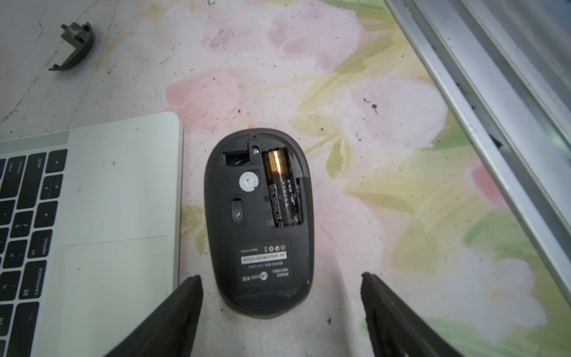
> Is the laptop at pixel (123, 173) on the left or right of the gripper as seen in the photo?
left
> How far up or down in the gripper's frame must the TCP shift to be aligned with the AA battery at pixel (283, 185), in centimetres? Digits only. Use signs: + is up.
3
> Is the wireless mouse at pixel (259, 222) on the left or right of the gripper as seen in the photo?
left
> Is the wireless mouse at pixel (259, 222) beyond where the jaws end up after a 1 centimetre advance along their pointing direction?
yes
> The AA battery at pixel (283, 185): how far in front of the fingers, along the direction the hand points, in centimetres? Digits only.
3
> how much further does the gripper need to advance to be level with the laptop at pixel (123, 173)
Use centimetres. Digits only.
7
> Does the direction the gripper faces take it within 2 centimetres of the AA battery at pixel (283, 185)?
no
